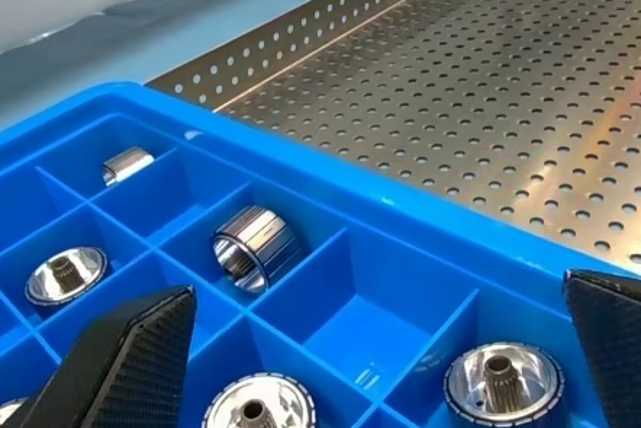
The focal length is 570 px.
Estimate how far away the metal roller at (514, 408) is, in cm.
15.5
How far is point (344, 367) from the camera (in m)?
0.204
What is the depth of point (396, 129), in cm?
33.9
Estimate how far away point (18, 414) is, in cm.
6.5
